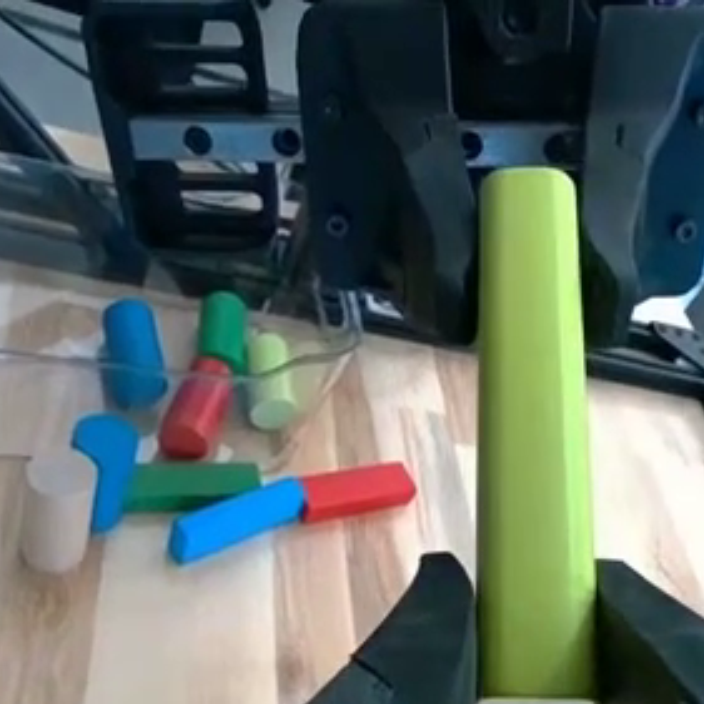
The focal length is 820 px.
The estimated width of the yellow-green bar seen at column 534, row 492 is 14 millimeters.
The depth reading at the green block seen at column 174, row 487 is 437 millimeters.
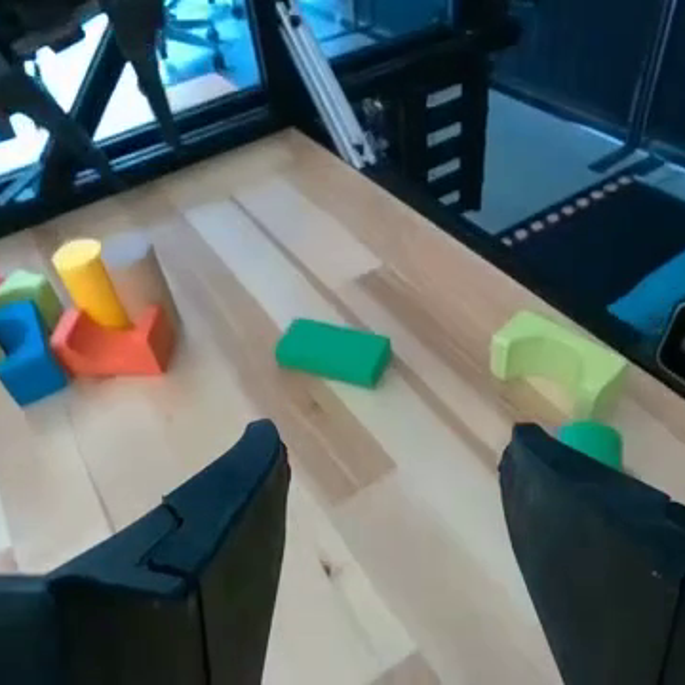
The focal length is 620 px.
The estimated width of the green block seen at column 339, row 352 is 30 millimeters.
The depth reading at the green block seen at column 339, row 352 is 342 millimeters.
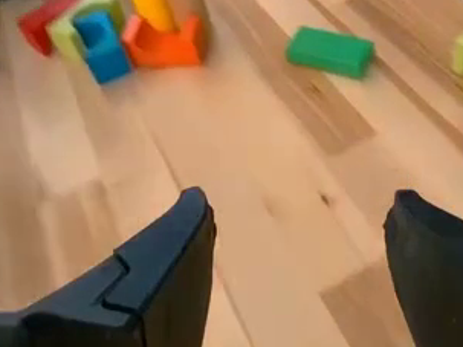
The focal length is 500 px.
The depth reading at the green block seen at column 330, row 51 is 364 millimeters.
